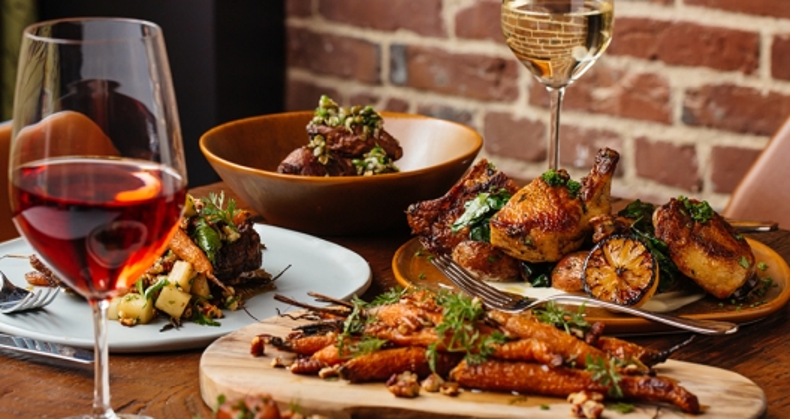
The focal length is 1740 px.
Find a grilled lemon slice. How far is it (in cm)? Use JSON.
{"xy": [621, 271], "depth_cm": 112.6}
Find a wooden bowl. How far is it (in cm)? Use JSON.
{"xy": [338, 195], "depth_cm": 130.6}
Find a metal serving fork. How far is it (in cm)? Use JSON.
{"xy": [530, 303], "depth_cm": 112.2}
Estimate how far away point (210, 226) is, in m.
1.173
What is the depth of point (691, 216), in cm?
116.7
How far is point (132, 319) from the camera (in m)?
1.103
